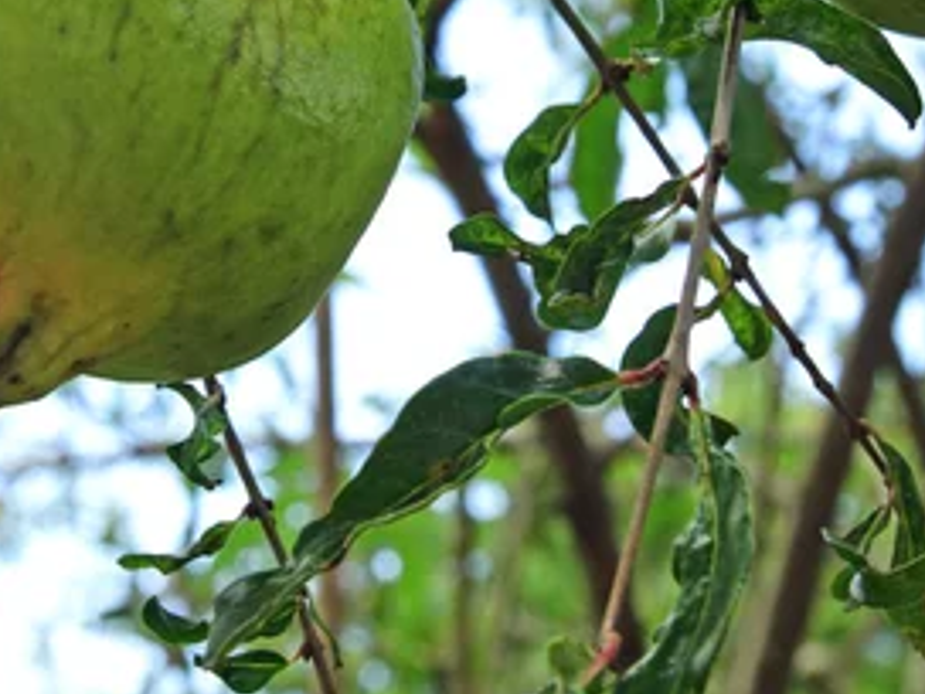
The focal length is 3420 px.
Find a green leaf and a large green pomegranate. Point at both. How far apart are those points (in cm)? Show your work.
Green leaf: at (413, 471), depth ≈ 46.3 cm
Large green pomegranate: at (100, 90), depth ≈ 43.8 cm
Difference across the image ≈ 6.6 cm
Depth difference = 46.3 - 43.8 = 2.5 cm
Straight-line distance = √(difference across the image² + depth difference²) = √(6.6² + 2.5²) = 7.1 cm
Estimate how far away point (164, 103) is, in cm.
43.9
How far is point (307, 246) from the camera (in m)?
0.455
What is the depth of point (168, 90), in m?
0.440
